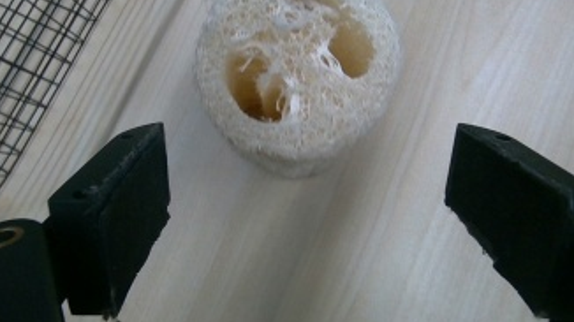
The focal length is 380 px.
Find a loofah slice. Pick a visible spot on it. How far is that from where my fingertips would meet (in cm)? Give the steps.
Where the fingertips would meet: pixel (307, 147), depth ≈ 11.4 cm
Loofah slice: pixel (298, 60), depth ≈ 11.3 cm
Ahead = object depth - fingertip depth = 11.3 - 11.4 = -0.1 cm
Right of the fingertips ≈ -0.3 cm
Down from the fingertips ≈ -2.5 cm
Total distance = √(ahead² + right² + down²) = √((-0.1)² + (-0.3)² + (-2.5)²) = 2.5 cm
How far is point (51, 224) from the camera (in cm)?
6.5
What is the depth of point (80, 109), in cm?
19.6
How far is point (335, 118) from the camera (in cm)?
11.2
